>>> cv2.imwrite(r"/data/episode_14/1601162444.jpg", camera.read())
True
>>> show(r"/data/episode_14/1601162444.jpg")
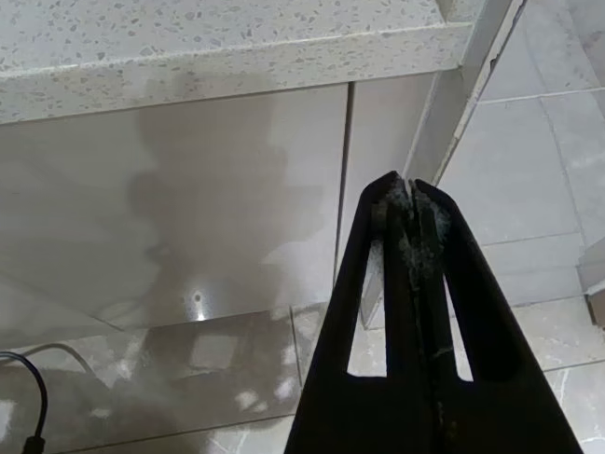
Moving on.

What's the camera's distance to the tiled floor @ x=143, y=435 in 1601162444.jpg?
roughly 100.0 cm

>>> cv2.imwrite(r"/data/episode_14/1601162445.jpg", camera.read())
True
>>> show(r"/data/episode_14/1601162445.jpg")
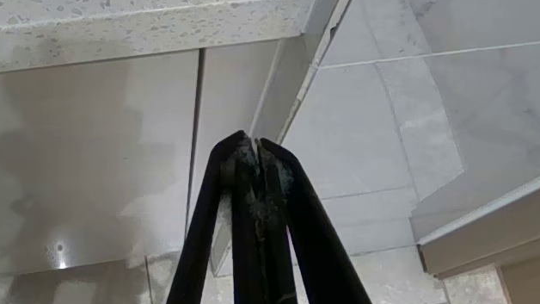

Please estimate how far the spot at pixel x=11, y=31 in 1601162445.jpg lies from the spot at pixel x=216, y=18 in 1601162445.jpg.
roughly 10.3 cm

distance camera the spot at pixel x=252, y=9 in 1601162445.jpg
roughly 28.6 cm

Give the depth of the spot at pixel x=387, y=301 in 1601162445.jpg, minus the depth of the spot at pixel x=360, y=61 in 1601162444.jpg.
81.8 cm

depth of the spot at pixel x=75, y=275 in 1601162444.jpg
roughly 66.2 cm

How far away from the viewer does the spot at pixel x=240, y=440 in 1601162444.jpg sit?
roughly 99.8 cm

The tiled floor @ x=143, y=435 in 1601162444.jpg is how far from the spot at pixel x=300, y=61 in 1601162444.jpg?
roughly 86.7 cm

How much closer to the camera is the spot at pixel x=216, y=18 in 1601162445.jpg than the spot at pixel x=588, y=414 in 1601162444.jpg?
73.7 cm

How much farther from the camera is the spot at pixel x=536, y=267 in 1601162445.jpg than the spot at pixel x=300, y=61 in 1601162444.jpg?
78.6 cm

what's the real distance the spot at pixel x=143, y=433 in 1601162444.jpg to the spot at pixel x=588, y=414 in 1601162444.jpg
roughly 76.5 cm

